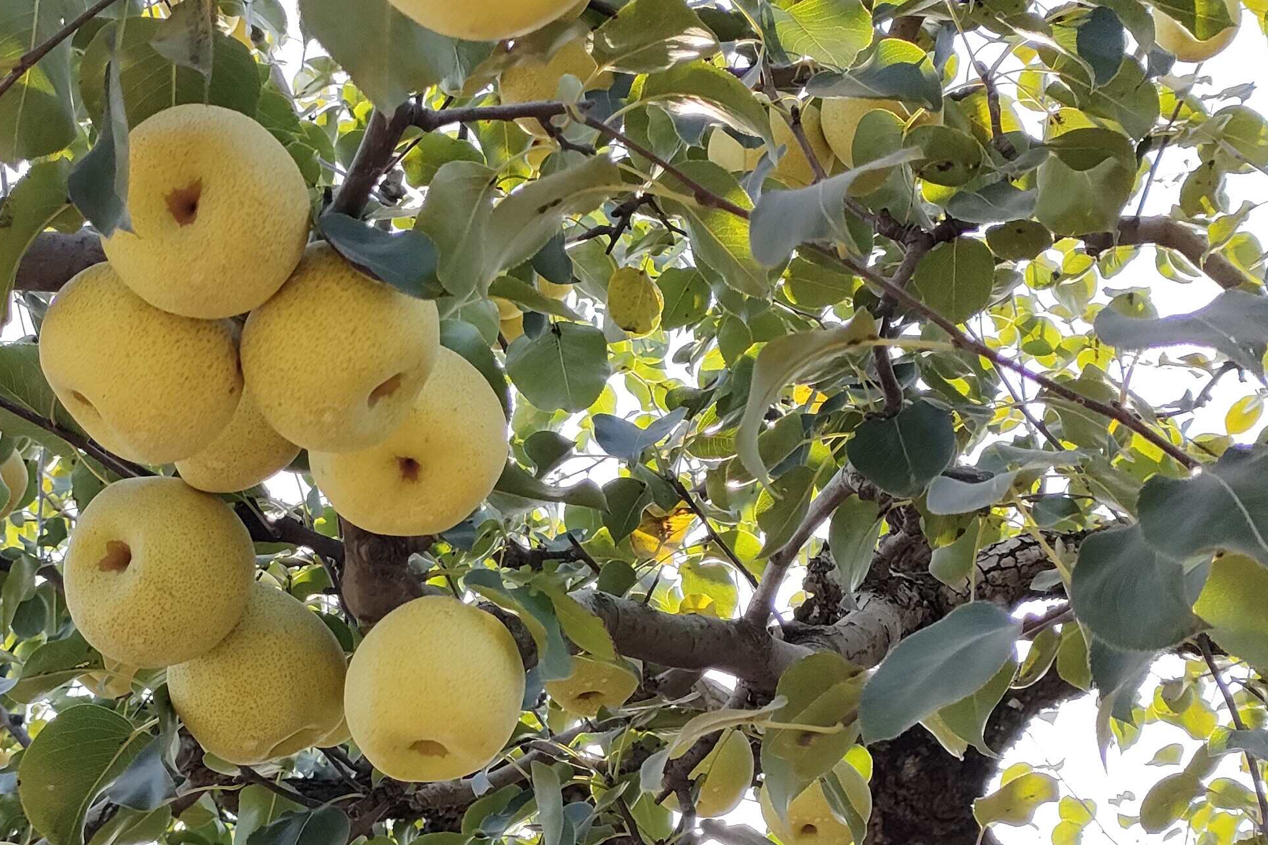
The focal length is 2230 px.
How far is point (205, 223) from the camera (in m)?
0.692
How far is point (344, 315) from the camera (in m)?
0.711
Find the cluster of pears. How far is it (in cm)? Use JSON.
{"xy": [239, 414], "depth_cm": 76.3}
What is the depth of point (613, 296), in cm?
113.6
